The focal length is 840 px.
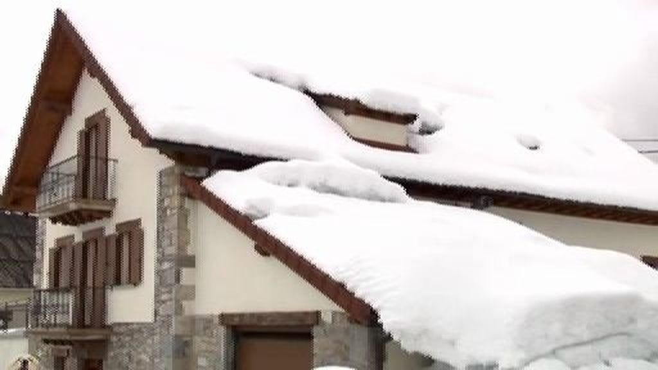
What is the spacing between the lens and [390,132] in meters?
16.8

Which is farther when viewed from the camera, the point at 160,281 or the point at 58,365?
the point at 58,365

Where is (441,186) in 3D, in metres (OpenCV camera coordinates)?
(2.09, 0.03, 15.65)

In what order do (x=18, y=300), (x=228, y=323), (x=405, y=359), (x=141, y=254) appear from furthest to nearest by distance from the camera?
(x=18, y=300), (x=141, y=254), (x=228, y=323), (x=405, y=359)

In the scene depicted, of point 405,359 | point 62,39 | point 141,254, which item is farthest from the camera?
point 62,39

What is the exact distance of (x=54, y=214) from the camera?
16.2 m

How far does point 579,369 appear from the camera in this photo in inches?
323

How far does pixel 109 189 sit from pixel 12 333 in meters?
9.62

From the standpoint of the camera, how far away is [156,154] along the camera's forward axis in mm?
14055

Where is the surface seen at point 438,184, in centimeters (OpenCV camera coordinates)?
(203, -2, 1555)

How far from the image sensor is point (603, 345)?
859 centimetres

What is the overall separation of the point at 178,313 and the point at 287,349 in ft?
8.97

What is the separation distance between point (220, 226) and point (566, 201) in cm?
798

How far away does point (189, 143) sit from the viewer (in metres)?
12.8

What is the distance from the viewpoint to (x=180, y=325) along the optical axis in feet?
41.9

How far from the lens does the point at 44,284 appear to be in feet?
62.4

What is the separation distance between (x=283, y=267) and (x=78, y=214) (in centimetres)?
662

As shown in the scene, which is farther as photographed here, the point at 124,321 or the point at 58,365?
the point at 58,365

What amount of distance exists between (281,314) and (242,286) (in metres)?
1.22

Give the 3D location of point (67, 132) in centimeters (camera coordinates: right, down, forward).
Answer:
(-565, -115, 1814)

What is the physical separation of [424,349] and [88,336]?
8.28 metres

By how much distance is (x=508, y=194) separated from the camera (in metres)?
16.3
